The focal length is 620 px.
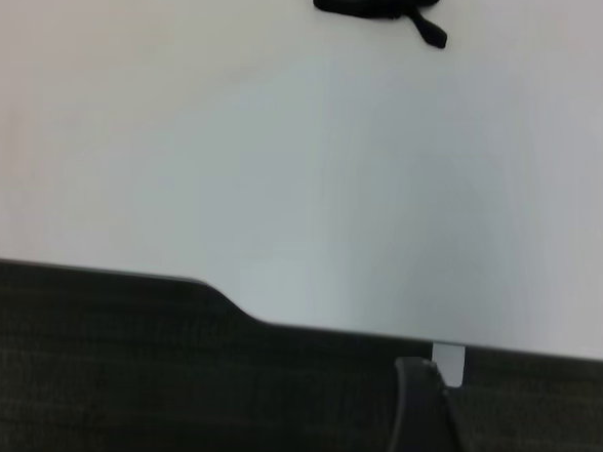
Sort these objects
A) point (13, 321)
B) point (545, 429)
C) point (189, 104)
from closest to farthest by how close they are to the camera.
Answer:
point (189, 104) → point (13, 321) → point (545, 429)

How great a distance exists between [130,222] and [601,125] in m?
0.344

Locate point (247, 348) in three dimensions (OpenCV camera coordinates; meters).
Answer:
(-0.067, 0.154, 0.781)

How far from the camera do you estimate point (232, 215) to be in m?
0.447

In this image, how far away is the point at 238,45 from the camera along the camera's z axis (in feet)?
1.580

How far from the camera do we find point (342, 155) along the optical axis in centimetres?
45.5

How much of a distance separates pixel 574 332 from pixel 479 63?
0.205 m

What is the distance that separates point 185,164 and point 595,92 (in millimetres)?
303

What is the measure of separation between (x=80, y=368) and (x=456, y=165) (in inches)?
21.79

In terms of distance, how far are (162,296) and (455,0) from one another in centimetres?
49.3

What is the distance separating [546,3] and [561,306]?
23.1 centimetres

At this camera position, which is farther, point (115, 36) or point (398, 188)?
point (115, 36)

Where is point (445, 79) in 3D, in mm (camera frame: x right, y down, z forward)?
(107, -109, 466)

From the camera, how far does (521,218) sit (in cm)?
43.5

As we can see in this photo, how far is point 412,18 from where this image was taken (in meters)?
0.480

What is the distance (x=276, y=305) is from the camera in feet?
1.404

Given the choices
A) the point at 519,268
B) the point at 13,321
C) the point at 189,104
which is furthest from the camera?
the point at 13,321

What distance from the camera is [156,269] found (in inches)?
17.29

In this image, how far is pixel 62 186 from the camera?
458 mm

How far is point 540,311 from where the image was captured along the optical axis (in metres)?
0.418

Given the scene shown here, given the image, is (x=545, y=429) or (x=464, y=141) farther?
(x=545, y=429)

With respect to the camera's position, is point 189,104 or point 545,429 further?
point 545,429

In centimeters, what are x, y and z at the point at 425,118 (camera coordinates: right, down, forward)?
(9.0, -7.9, 45.9)
